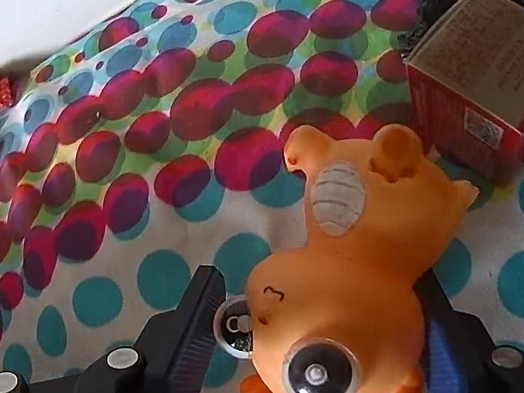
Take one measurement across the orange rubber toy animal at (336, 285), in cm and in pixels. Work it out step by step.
Actual size ≈ 4.1 cm
Opposite edges: (258, 264), (421, 309)
Size in pixels = √((421 - 258)² + (309 - 264)²) = 169 px
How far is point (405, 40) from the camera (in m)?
0.178
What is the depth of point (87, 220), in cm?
17.7
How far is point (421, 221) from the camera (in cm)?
10.3
